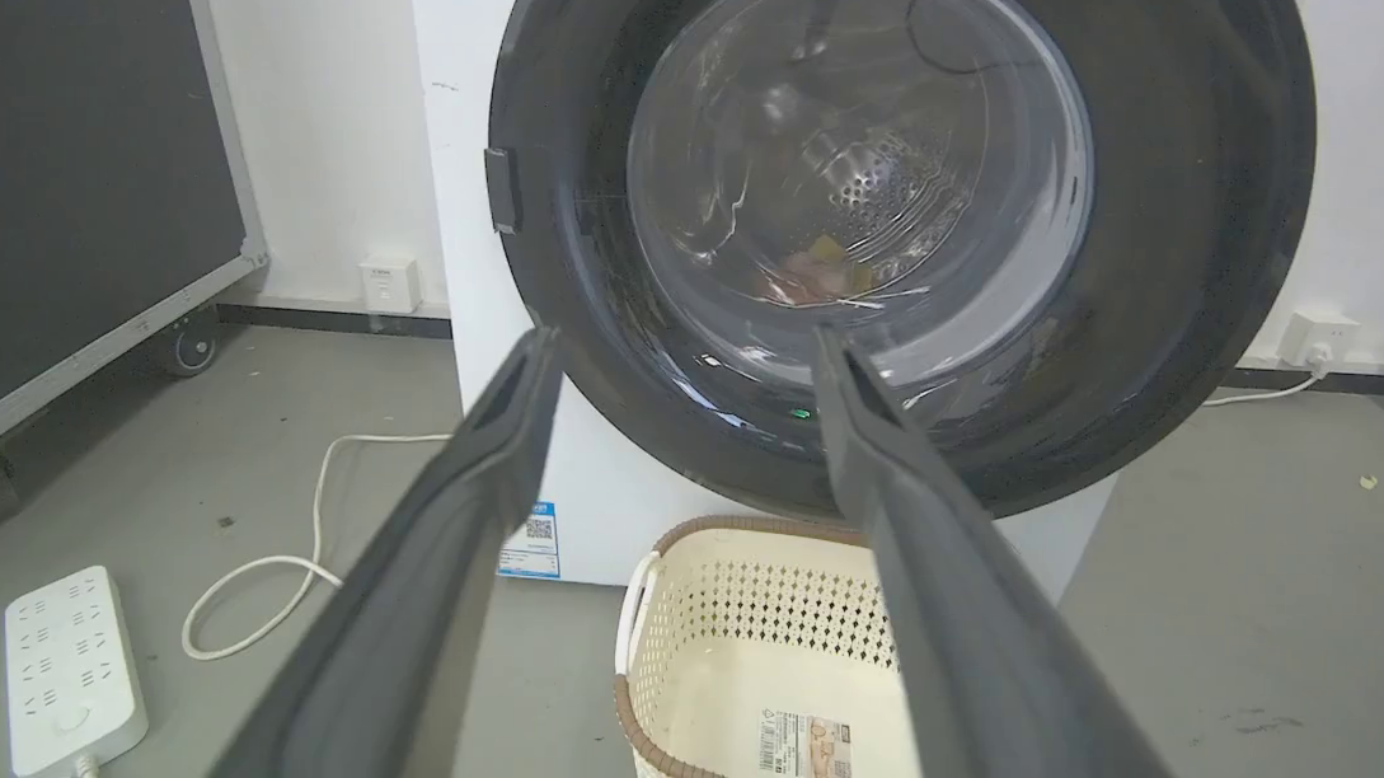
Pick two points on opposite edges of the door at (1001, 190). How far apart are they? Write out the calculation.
True size ≈ 50.8 cm
Edges: (488, 190), (1310, 190)
Apparent size = 1310 − 488 = 822 px
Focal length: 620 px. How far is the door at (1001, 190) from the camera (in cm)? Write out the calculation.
Depth = focal length × true size / apparent size = 620 × 50.8 / 822 = 38.3 cm
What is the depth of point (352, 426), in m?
0.959
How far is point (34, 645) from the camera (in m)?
0.577
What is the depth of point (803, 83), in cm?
46.3
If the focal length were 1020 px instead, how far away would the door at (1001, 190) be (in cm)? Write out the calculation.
Depth = focal length × true size / apparent size = 1020 × 50.8 / 822 = 63.0 cm
